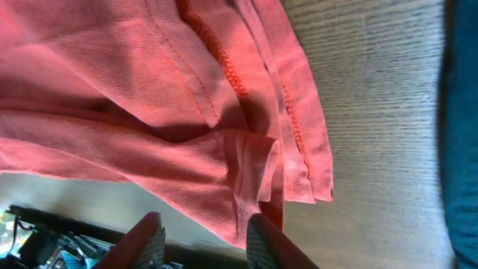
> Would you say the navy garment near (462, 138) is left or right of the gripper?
My answer: right.
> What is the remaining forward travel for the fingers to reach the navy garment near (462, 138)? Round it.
Looks like 2 cm.
